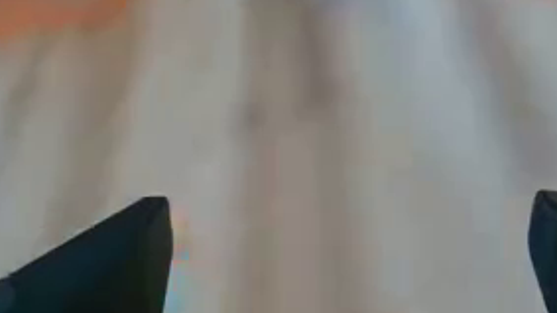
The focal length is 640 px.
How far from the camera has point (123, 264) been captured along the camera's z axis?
0.278ft

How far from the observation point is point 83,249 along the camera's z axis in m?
0.083

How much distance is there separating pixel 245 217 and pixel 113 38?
246 millimetres

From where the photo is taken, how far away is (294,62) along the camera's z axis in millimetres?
496

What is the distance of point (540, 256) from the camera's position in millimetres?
103

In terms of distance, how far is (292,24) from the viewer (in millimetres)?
527

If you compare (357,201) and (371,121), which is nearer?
(357,201)

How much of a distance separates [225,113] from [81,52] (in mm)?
169

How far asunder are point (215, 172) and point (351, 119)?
10.1cm

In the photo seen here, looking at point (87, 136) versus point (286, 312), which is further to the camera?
point (87, 136)

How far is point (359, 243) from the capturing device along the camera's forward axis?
377 mm

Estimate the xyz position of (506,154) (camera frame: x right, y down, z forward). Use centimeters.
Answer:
(14.4, -0.2, 39.9)

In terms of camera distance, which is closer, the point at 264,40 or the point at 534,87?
the point at 534,87

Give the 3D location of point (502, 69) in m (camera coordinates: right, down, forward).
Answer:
(0.160, -0.062, 0.447)

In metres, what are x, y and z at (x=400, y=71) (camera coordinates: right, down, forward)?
(0.090, -0.063, 0.465)

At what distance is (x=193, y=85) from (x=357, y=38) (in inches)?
5.28

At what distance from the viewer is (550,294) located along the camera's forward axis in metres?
0.099

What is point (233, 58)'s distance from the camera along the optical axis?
0.513 m

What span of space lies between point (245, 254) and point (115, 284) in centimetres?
30.8

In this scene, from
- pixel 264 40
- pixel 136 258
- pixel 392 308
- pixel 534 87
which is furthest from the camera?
pixel 264 40

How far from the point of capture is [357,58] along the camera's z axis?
1.593 ft

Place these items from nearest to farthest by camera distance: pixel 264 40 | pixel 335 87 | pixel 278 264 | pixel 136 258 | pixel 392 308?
1. pixel 136 258
2. pixel 392 308
3. pixel 278 264
4. pixel 335 87
5. pixel 264 40

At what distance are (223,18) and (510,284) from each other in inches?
12.99
